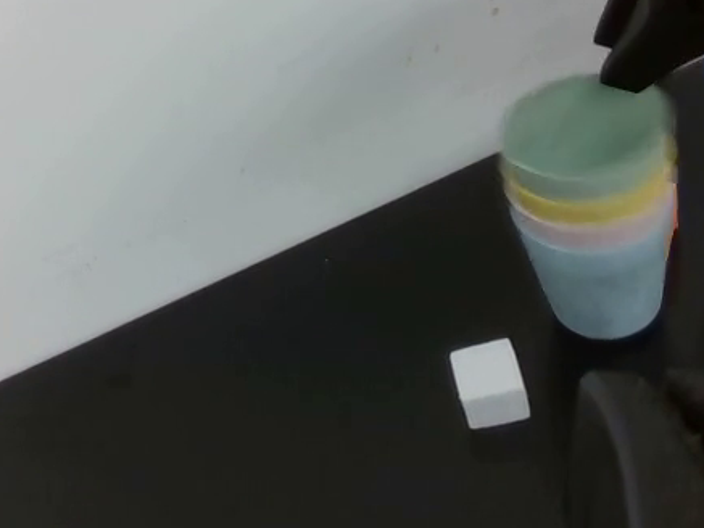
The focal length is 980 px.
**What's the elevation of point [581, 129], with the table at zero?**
133 mm

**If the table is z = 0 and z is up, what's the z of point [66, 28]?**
224 mm

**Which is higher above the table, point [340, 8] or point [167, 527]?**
point [340, 8]

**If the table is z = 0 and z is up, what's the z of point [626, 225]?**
106 mm

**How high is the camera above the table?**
453 mm

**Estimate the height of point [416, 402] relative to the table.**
0 mm

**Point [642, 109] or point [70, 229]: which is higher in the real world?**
point [642, 109]

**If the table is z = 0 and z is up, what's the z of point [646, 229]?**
96 mm

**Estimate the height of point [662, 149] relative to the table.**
139 mm

